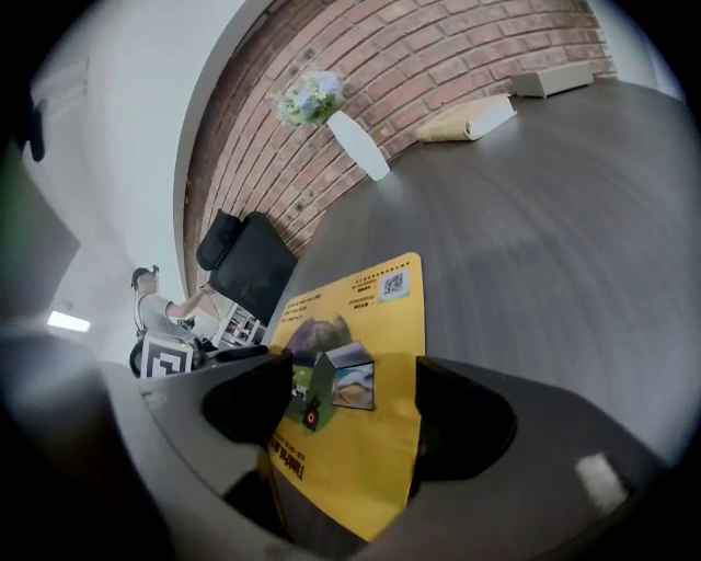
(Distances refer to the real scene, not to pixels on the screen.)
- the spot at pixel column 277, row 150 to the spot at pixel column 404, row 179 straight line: 520 millimetres
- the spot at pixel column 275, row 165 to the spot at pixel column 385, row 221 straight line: 589 millimetres
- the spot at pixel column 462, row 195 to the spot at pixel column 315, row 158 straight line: 556 millimetres
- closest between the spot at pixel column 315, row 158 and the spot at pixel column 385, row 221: The spot at pixel column 385, row 221
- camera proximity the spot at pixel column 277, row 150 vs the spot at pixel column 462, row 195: The spot at pixel column 462, row 195
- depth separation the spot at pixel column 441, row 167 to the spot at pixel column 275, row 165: 316 millimetres
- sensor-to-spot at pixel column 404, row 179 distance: 308 millimetres
